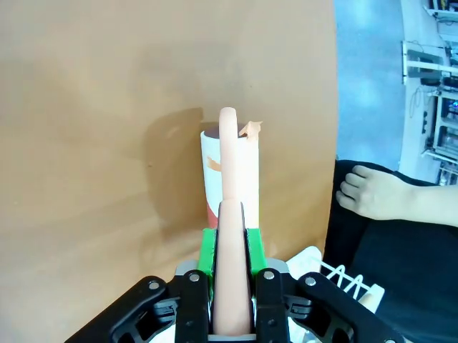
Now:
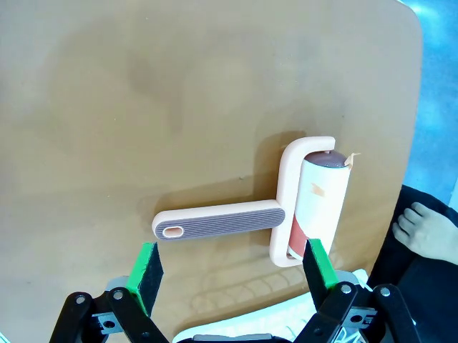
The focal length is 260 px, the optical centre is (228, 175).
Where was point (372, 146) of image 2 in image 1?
[288, 116]
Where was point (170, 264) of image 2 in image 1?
[96, 270]
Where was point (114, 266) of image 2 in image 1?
[42, 280]
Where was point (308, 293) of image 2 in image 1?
hidden
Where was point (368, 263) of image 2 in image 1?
[318, 239]
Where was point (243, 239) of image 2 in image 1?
[166, 233]
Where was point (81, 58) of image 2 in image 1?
out of view
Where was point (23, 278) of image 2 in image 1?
out of view
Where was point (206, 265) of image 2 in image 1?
[134, 267]
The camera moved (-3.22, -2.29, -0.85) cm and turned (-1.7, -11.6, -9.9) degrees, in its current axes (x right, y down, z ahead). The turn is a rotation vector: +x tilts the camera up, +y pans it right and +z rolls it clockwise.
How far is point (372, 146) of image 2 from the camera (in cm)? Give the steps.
Match in image 1: (288, 116)
Lens distortion: too large to triangulate
Depth ~ 26.1 cm
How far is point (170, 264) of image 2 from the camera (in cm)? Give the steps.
Match in image 1: (96, 270)
Lens distortion: too large to triangulate
Depth ~ 23.0 cm
